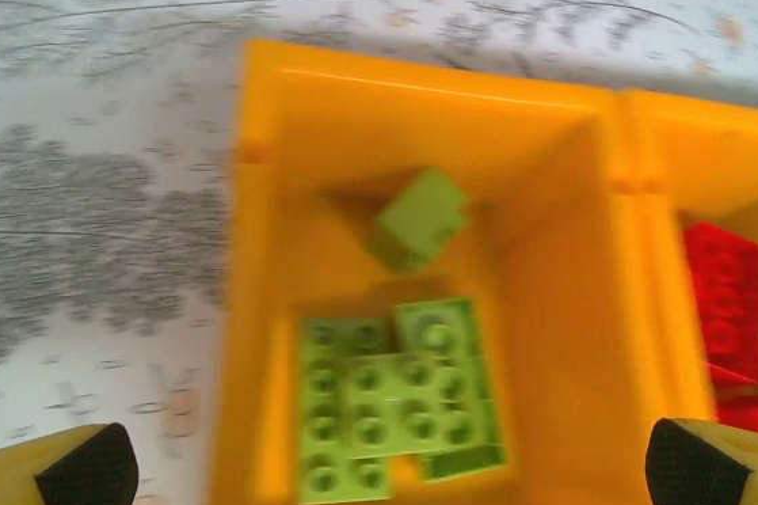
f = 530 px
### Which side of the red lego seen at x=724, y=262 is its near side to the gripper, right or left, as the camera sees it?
left

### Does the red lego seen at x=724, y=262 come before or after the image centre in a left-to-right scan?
after

